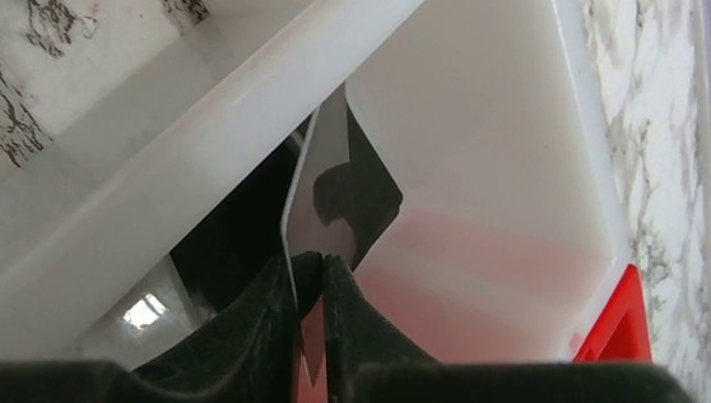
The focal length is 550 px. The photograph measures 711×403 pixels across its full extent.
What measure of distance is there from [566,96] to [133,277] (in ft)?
0.330

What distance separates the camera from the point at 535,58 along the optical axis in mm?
121

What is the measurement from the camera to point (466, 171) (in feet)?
0.554

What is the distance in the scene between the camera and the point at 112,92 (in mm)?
132

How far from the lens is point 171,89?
12.3 centimetres

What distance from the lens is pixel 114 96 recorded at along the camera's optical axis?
0.131m

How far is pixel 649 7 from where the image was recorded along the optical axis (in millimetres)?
324

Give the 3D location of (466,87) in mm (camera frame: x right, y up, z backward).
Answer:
(28, 29, -141)

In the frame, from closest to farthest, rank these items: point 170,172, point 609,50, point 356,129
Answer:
point 170,172 < point 356,129 < point 609,50

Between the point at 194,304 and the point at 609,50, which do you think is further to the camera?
the point at 609,50

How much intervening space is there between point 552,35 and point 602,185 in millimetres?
46

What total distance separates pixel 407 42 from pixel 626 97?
0.233m

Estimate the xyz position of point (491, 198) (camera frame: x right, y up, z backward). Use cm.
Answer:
(4.1, 0.1, -17.0)

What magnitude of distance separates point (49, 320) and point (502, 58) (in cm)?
10.5

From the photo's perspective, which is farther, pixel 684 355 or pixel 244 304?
pixel 684 355

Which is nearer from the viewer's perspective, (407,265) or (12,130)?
(12,130)

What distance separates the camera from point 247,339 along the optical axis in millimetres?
86

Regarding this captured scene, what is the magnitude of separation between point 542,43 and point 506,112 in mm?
24

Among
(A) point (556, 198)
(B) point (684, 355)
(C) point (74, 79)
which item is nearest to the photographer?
(C) point (74, 79)

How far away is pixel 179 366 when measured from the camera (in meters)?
0.074

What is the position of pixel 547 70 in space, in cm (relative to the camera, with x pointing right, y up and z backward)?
(4.2, 2.9, -12.2)

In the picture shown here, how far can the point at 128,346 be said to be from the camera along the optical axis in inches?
5.77

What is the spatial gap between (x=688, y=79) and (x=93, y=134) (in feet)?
1.314
